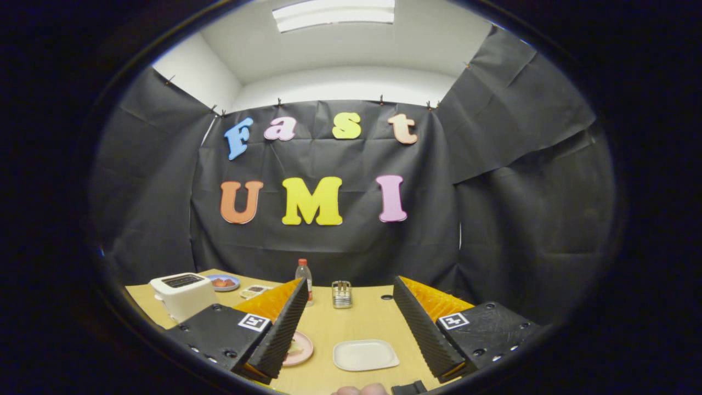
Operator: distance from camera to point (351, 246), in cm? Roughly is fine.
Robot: That's 96 cm.
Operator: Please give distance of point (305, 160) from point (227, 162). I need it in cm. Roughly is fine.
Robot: approx 61 cm
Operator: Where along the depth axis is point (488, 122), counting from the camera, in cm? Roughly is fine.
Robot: Maybe 61 cm.
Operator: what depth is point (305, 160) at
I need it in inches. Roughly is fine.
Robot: Looks like 41 in.
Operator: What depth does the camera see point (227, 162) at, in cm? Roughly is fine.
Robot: It's 99 cm away.
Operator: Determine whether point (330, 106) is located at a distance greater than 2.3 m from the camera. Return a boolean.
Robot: False
